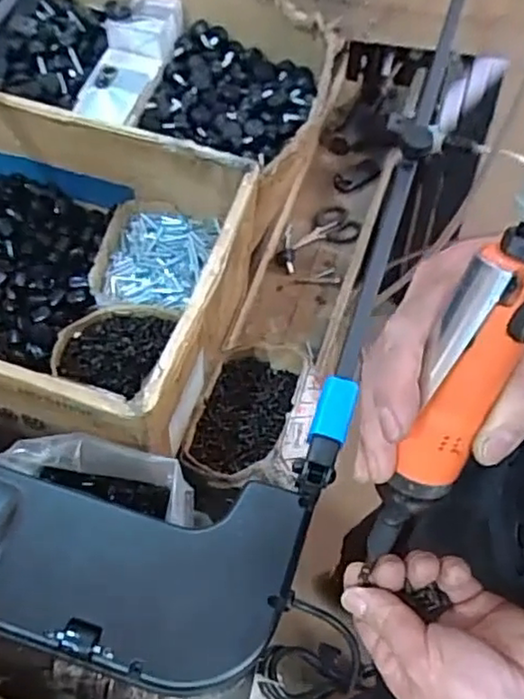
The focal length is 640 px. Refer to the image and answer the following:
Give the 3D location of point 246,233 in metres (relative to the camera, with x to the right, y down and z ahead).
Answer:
(-0.021, -0.112, 0.741)

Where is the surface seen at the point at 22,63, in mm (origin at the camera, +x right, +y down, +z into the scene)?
(-361, -402, 1048)

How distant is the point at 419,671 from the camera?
13.52 inches

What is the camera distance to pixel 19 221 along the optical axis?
33.96 inches

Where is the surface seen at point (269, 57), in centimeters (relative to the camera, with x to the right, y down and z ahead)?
(0.3, -39.6, 105.0)

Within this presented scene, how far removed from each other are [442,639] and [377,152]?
895 millimetres

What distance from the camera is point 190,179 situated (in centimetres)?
82.1

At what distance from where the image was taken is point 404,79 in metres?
1.197

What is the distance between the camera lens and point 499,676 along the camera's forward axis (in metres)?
0.326

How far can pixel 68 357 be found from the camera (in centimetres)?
72.1

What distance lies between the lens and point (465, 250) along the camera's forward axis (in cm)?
33.0

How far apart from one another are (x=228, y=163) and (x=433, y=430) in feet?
1.725

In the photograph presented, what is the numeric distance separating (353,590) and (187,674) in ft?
0.414

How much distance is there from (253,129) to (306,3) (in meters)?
0.220

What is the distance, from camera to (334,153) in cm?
111.5

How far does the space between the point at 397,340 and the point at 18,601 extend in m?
0.311

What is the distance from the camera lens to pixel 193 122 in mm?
975
